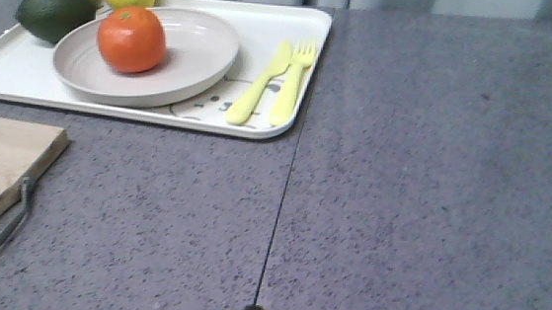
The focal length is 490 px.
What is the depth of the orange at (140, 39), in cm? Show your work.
Real size ~ 6.8 cm
Edges: (98, 39), (165, 39)
Size in pixels = 165 - 98 = 67 px
Distance = focal length * real size / size in pixels = 490 * 6.8 / 67 = 49.7 cm
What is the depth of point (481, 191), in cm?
39.3
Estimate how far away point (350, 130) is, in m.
0.456
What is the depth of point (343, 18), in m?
0.631
